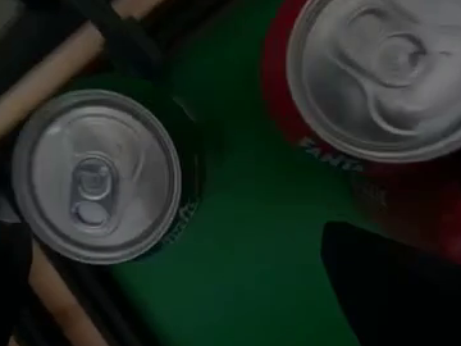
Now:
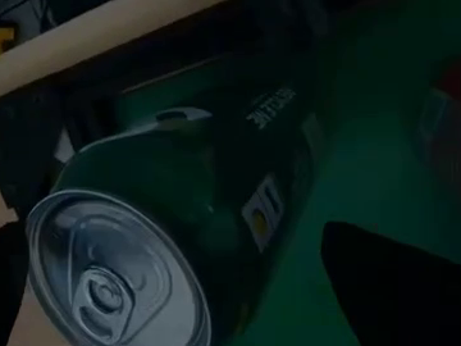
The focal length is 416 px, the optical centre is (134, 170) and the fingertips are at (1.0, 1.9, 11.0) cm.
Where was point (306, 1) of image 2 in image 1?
[141, 43]
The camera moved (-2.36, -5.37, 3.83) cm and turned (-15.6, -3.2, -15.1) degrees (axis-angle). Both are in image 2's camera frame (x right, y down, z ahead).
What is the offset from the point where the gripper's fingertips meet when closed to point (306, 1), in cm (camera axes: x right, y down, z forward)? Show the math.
In image 1: (141, 43)
Lens distortion: small
With the camera's turn undone = (141, 43) rotated by (15.6, 3.2, 15.1) degrees = (220, -85)
Shift in x = 220 − 306 = -86 px
Pixels from centre = 220 − 134 = 86 px
Depth = (focal length × move right − pixels from centre × move ahead) ÷ shift = (416 × (-2.36) − 86 × 3.83) ÷ (-86) = (-981.76 − 329.38) ÷ (-86) = -1311.14 ÷ (-86) = 15.2 cm
Right of the camera = (x − centre x) × depth ÷ focal length = (306 − 134) × 15.2 ÷ 416 = 6.3 cm
Down from the camera = (y − centre y) × depth ÷ focal length = (1 − 170) × 15.2 ÷ 416 = -6.2 cm
From the fingertips = (right, down, depth) − fingertips = (6.3, -6.2, 15.2) − (1.0, 1.9, 11.0) = (5.3, -8.1, 4.2) cm
Between the fingers? no
